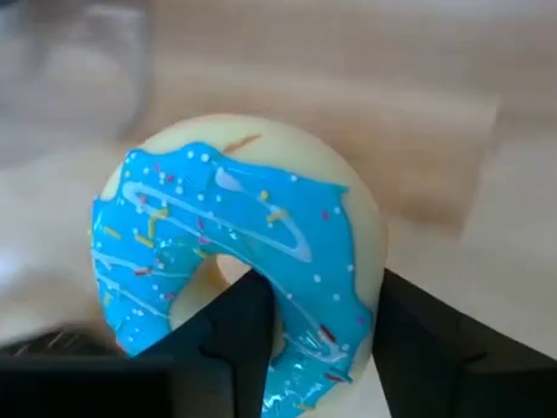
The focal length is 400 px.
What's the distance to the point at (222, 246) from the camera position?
4 inches
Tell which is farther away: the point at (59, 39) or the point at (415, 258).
the point at (59, 39)
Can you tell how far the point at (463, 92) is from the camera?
5 inches
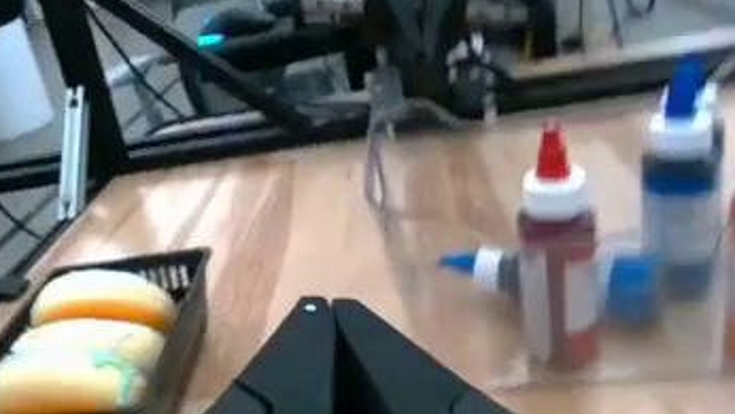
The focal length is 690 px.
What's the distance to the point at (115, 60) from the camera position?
29 inches
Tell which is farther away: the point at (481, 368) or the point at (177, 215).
the point at (177, 215)
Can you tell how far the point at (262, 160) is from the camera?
29 inches
